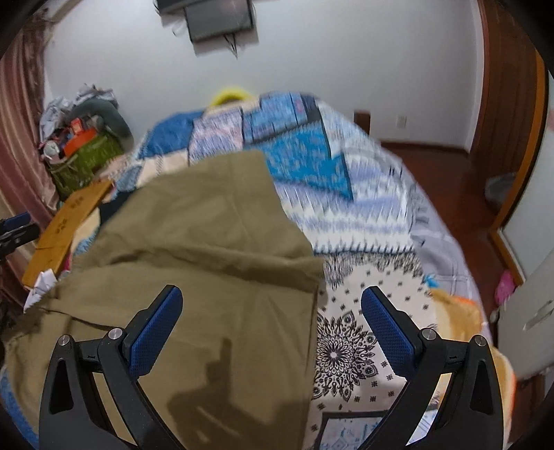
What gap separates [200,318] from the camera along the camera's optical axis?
0.17 m

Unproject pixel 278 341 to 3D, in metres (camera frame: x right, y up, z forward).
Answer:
(0.007, -0.096, 0.166)

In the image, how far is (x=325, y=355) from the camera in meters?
0.18

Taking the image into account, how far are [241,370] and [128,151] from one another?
1.93 m

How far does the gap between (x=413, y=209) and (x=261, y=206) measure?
0.26 metres

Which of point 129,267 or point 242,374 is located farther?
point 129,267

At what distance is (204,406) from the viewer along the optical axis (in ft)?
0.36

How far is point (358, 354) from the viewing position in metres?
0.18

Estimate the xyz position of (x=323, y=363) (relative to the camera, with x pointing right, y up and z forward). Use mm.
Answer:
(51, -130, 176)

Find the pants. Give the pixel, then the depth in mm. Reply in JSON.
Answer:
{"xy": [208, 242], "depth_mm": 213}

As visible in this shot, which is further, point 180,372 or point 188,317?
point 188,317

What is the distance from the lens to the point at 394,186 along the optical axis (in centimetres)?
32.9

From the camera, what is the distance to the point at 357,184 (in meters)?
0.36

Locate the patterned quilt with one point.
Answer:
(364, 312)

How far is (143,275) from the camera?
0.632ft

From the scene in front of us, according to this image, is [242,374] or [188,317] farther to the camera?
[188,317]

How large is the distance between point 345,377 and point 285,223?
0.20 metres

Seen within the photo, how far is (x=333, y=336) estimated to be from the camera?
0.21 m

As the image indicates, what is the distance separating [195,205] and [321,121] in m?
0.39
